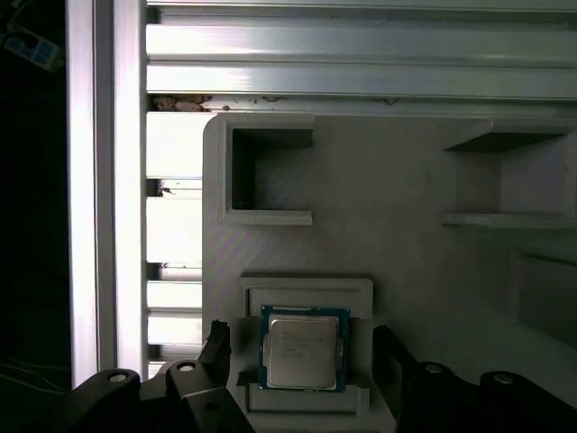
measured distance the surface at (177, 83) to the surface at (220, 252): 8.2 cm
the surface at (114, 13) depth: 16.6 cm
distance between the surface at (114, 13) and the surface at (400, 194): 15.7 cm
greater camera distance (the surface at (313, 404), the surface at (18, 23)): the surface at (18, 23)
